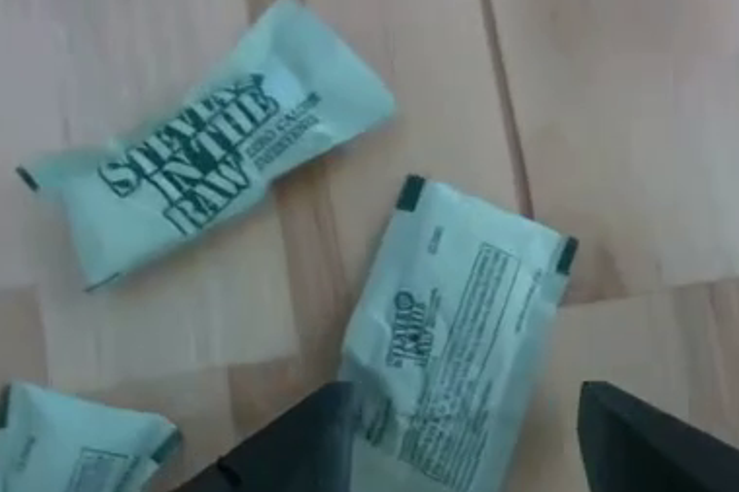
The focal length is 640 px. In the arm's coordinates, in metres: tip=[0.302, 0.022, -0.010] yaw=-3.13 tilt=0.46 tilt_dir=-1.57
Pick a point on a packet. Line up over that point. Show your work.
Packet: at (448, 331)
Spot straight below the gripper: (481, 416)
Gap right in the picture ~ -0.006 m
Gap up in the picture ~ 0.014 m
Picture right, in the arm's axes = (cos(yaw), sin(yaw)) = (cos(-3.13), sin(-3.13)) = (-1.000, -0.012)
Picture up, in the arm's axes = (-sin(yaw), cos(yaw)) = (0.012, -1.000)
Move = gap right * picture right + gap up * picture up = -0.006 * (-1.000, -0.012) + 0.014 * (0.012, -1.000) = (0.006, -0.014) m
Target = tip + move = (0.302, 0.022) + (0.006, -0.014) = (0.308, 0.008) m
Distance to move = sqrt(0.006**2 + (-0.014)**2) = 0.015 m
Lined up already (within 0.02 m)? 0.015 < 0.02, so yes
